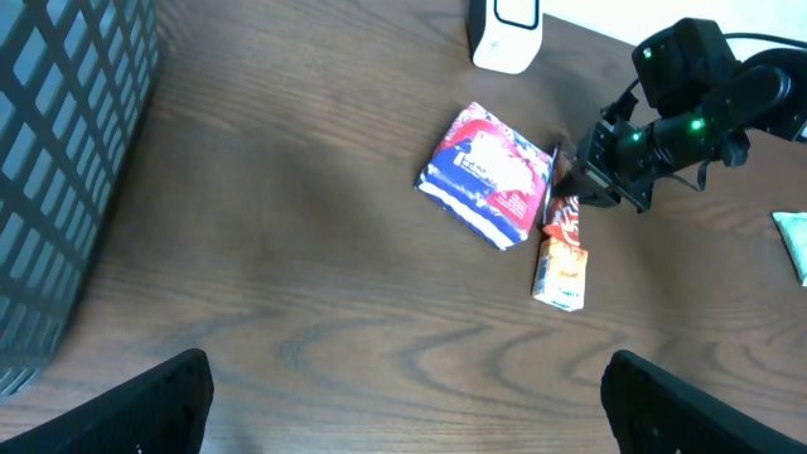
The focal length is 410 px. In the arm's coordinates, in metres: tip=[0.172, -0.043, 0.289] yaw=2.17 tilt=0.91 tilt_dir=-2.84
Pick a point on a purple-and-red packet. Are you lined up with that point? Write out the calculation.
Purple-and-red packet: at (486, 172)
Spot straight below the gripper: (283, 393)
Error right in the picture ≈ 0.190 m
Error up in the picture ≈ 0.234 m
Picture right, in the arm's axes = (cos(yaw), sin(yaw)) = (cos(2.17), sin(2.17)) = (-0.564, 0.826)
Picture up, in the arm's axes = (-sin(yaw), cos(yaw)) = (-0.826, -0.564)
Move = error right · picture right + error up · picture up = 0.190 · (-0.564, 0.826) + 0.234 · (-0.826, -0.564) = (-0.300, 0.025) m
Goal = tip + move = (0.172, -0.043) + (-0.300, 0.025) = (-0.128, -0.018) m
Length of the move = √((-0.300)² + 0.025²) = 0.301 m
Lined up (within 0.02 m)? 0.301 ≥ 0.02, so no
